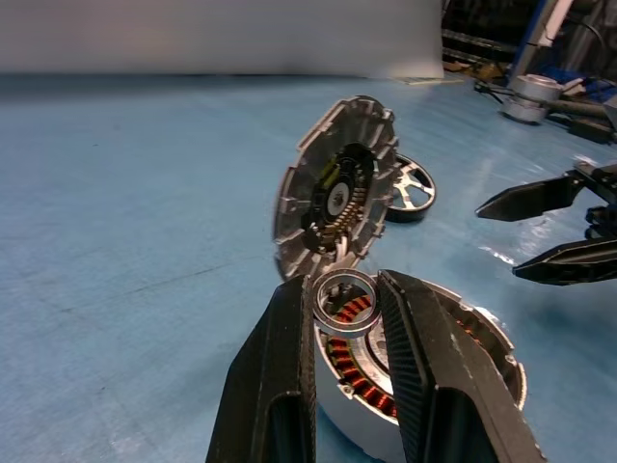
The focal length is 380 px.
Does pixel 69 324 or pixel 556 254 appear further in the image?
pixel 556 254

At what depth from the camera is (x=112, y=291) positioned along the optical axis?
0.204 m

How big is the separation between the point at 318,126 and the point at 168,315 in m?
0.127

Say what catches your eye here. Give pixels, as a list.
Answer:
- small silver ring [339, 326]

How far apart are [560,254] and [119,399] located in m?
0.242

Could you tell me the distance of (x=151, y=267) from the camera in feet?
0.739

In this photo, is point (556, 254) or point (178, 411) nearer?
point (178, 411)

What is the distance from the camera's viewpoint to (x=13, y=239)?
22.1 centimetres

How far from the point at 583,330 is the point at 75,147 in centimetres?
42.4

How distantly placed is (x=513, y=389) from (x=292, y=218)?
0.389 ft

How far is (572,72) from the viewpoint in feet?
3.485

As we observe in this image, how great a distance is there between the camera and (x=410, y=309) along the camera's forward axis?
0.081 metres

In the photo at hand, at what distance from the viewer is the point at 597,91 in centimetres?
92.0

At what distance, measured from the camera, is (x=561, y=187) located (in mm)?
273

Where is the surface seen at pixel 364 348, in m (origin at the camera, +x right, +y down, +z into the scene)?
(0.024, 0.050, 0.167)

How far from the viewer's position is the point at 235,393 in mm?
65

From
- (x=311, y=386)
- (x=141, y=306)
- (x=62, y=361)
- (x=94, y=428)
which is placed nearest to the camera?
(x=311, y=386)

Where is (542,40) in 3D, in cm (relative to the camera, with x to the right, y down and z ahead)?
(64.1, -54.2, 104.0)
